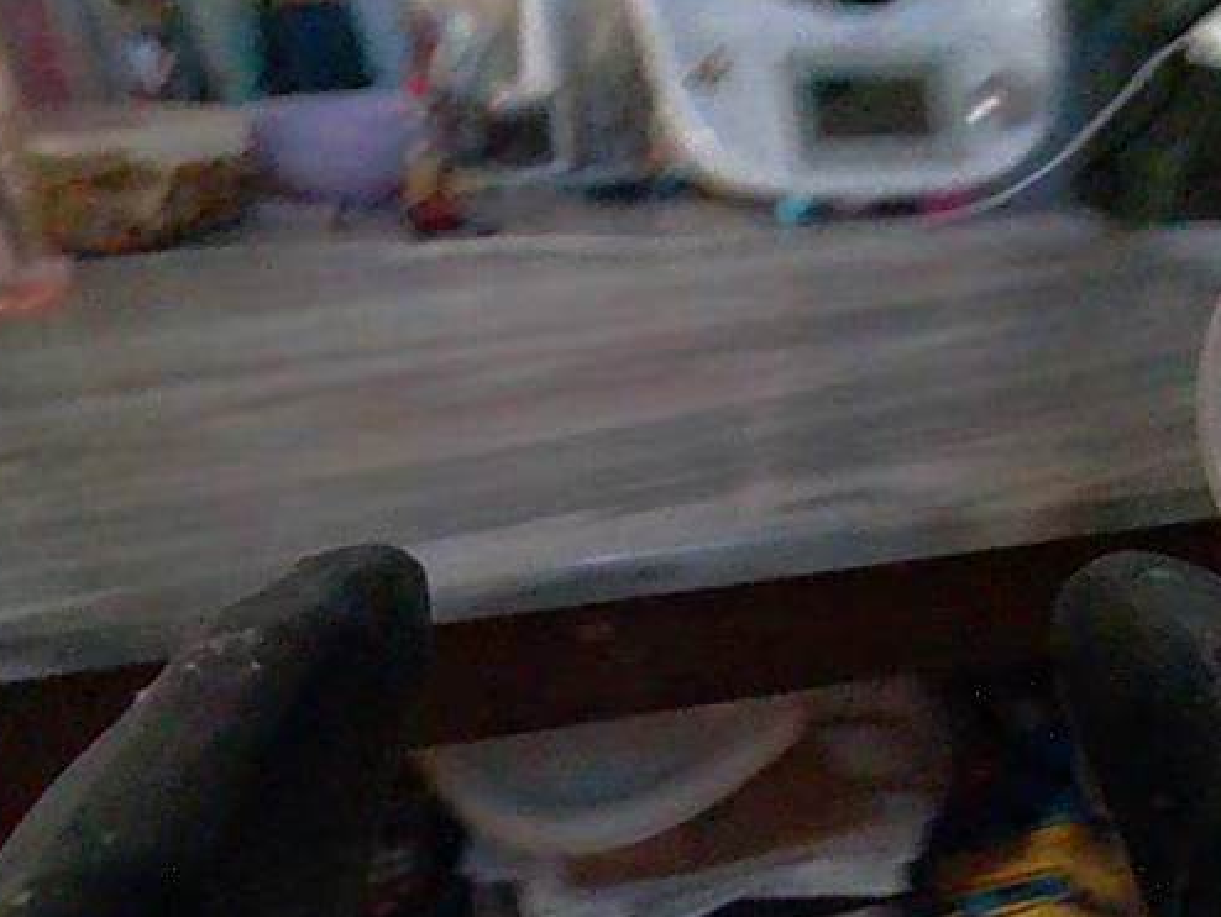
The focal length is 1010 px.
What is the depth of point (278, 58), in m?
0.766
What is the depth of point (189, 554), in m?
0.305
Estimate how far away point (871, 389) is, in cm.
41.3
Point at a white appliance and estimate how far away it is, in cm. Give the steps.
Pixel: (792, 90)
Edge pixels: (648, 76), (1066, 76)
Span in pixels = 1066 - 648 = 418 px
Actual span: about 28.4 cm
Depth = focal length * actual span / span in pixels = 1010 * 28.4 / 418 = 68.6 cm
